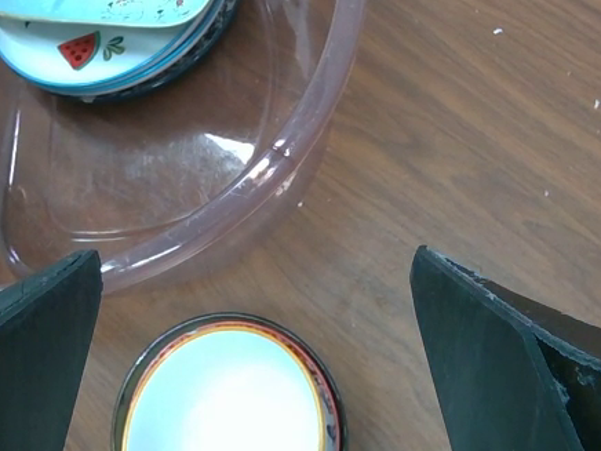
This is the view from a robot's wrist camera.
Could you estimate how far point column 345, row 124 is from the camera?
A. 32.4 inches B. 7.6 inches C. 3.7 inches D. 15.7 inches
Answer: D
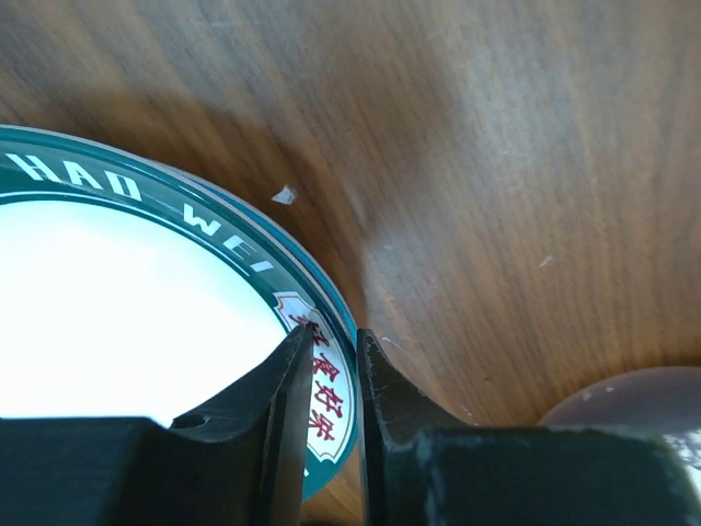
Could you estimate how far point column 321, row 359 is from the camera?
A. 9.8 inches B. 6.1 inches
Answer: B
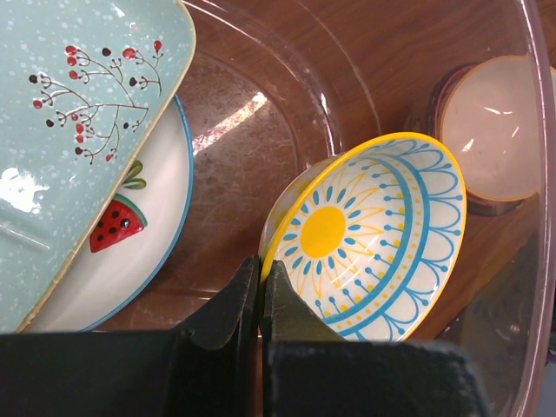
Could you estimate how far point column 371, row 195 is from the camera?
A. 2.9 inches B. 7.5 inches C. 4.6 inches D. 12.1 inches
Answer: B
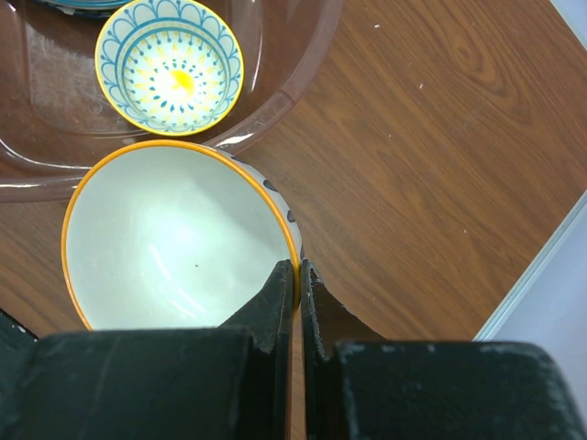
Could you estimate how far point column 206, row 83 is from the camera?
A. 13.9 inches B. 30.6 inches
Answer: A
